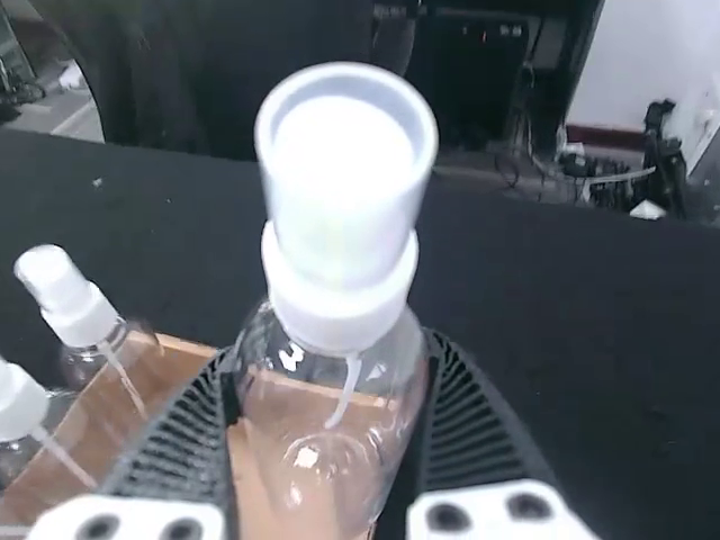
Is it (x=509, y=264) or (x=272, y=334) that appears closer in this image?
(x=272, y=334)

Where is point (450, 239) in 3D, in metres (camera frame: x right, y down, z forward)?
(0.071, -0.017, 0.369)

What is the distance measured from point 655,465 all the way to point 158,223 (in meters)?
0.36

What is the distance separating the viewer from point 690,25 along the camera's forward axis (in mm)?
1191

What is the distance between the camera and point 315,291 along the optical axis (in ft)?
0.27

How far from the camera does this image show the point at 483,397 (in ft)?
0.32

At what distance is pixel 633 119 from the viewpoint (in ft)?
4.62

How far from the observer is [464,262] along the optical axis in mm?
354

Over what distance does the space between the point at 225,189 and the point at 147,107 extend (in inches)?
13.42

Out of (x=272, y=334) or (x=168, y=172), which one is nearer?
(x=272, y=334)

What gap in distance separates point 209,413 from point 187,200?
346mm

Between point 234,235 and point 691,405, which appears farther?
point 234,235

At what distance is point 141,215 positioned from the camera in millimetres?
408

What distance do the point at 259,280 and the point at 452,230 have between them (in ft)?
0.47

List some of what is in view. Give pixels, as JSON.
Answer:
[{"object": "clear bottle", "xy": [329, 444]}]

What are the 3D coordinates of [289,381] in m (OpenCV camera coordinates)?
(-0.013, 0.024, 0.103)

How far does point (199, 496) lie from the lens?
0.259ft

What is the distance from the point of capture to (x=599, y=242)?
35.8cm
